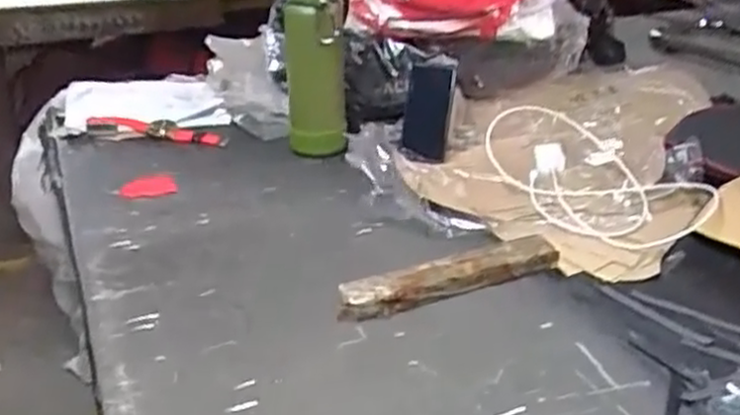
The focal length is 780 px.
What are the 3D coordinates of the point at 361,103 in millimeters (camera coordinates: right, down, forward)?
(-16, -197, 1472)

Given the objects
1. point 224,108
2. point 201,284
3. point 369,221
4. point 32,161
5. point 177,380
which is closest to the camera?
point 177,380

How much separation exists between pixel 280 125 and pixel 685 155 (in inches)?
26.17

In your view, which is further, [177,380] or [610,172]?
[610,172]

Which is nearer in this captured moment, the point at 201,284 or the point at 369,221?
the point at 201,284

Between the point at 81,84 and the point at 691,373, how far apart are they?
4.112 ft

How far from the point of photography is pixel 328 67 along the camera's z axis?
1329 millimetres

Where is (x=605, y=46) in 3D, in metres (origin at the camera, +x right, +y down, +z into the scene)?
(0.500, -0.340, 1.649)

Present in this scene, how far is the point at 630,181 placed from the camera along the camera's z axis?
1.162 meters

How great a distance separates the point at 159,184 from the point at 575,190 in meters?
0.632

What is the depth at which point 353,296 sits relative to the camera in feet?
2.812

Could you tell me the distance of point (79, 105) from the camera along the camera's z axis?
5.111 ft

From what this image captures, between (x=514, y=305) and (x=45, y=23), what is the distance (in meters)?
2.225

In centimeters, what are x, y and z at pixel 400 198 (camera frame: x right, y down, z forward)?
(4.0, -1.3, 104.3)

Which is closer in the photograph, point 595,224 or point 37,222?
point 595,224

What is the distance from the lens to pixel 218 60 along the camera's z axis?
63.02 inches

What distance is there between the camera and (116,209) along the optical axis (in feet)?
3.691

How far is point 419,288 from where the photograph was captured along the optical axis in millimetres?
875

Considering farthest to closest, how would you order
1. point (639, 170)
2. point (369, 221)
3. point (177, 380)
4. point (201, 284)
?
point (639, 170)
point (369, 221)
point (201, 284)
point (177, 380)

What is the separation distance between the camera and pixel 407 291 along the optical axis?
87.0 cm

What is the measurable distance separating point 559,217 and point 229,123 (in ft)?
2.082

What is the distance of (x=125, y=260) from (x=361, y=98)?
62.6 centimetres

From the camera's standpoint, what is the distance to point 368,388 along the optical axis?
75.6cm
